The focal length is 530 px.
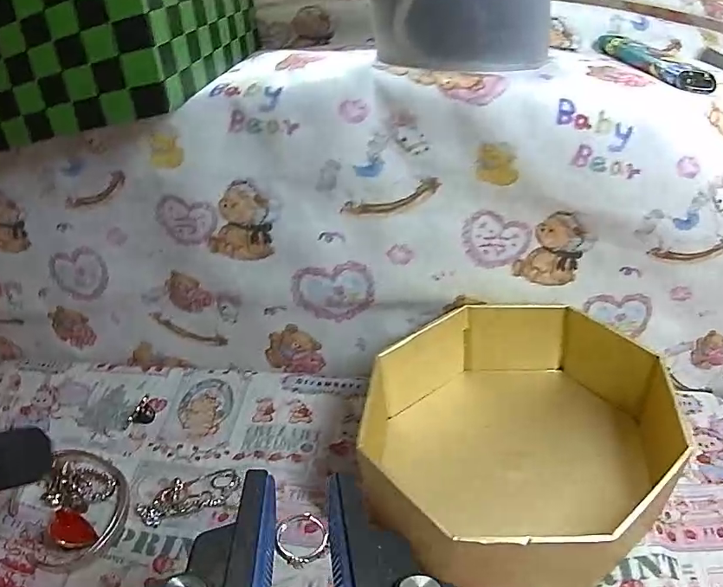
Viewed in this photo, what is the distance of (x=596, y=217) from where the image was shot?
0.20m

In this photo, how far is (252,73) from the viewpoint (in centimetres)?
21.4

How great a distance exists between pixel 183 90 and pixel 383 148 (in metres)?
0.08

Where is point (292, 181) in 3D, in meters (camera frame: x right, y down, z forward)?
(-0.028, -0.046, 0.214)

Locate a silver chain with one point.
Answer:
[184, 498]

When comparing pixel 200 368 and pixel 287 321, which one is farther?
pixel 200 368

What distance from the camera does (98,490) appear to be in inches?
8.16

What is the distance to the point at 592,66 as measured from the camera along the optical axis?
0.670ft

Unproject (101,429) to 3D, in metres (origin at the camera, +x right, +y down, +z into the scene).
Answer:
(-0.131, 0.068, 0.239)

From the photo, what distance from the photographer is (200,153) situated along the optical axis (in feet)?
0.68

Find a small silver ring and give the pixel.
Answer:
(301, 538)

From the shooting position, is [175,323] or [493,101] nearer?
[493,101]

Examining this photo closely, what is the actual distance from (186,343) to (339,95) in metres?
0.15

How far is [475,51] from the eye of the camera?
0.631 feet

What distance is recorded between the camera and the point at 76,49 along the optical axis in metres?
0.16

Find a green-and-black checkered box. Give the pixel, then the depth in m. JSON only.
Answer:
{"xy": [41, 26], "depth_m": 0.155}

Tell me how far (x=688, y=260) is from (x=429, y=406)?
0.14 meters

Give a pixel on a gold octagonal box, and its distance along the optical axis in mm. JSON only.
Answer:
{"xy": [526, 450], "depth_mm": 213}

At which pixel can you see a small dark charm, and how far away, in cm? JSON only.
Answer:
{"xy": [145, 411], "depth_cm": 24.5}

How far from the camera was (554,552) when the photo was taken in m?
0.14

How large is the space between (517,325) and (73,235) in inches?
8.65

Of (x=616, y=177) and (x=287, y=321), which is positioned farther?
(x=287, y=321)
